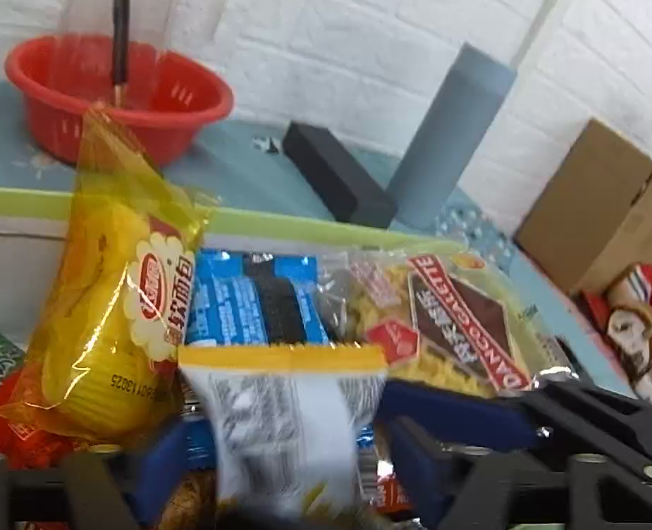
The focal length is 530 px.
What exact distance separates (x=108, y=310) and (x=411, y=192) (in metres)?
0.40

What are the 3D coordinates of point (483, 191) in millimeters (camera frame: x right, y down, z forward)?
(242, -115, 778)

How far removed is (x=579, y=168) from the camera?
767 mm

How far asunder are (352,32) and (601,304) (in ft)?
1.87

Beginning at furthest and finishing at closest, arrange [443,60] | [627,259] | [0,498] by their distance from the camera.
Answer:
1. [627,259]
2. [443,60]
3. [0,498]

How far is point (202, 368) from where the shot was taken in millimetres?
141

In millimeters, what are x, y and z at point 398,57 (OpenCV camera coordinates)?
(86, -241, 574)

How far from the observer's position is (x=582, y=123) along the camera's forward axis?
755mm

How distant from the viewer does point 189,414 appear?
135 millimetres

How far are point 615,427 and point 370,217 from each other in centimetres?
32.1

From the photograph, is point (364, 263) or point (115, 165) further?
point (364, 263)

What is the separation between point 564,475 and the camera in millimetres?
90

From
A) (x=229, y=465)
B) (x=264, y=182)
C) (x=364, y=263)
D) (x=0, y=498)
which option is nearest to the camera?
(x=0, y=498)

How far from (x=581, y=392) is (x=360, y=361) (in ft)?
0.30

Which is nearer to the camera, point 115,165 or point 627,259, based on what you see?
point 115,165

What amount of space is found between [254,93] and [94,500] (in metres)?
0.52

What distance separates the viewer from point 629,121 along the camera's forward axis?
0.79m

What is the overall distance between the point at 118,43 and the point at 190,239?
0.917ft

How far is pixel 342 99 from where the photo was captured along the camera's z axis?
1.924 feet

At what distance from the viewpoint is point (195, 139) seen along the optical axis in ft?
1.53

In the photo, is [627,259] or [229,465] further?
[627,259]

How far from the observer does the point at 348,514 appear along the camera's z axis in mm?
131

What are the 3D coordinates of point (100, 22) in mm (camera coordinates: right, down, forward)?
(-174, -196, 357)
